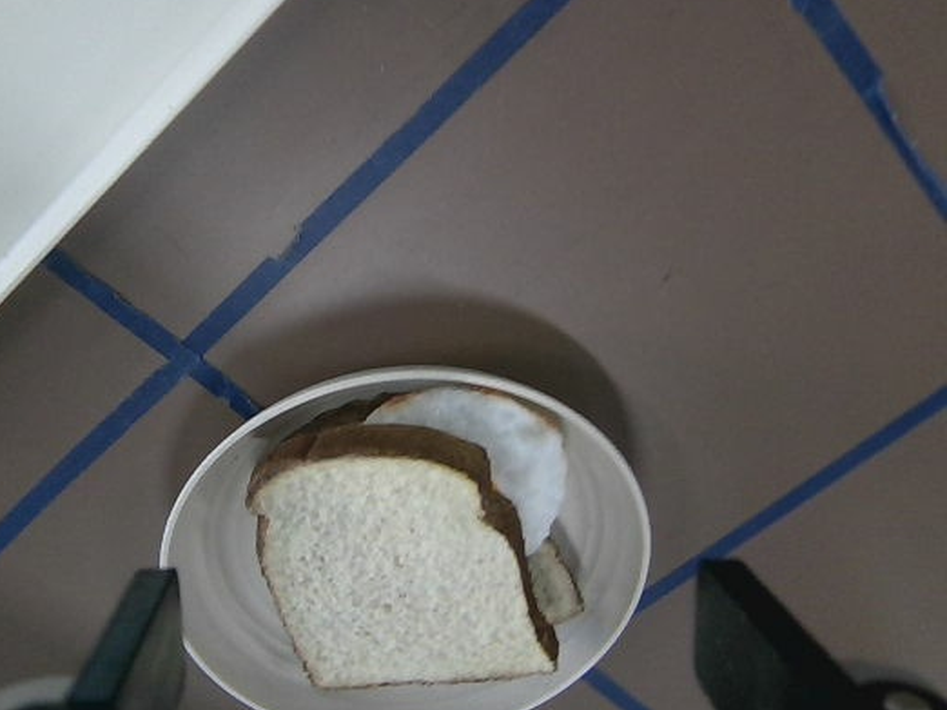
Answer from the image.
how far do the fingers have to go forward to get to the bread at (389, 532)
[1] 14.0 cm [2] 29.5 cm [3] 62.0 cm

1

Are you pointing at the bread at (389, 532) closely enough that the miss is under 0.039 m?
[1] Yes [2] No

2

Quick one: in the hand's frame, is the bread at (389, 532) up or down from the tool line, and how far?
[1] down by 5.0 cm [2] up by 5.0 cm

1

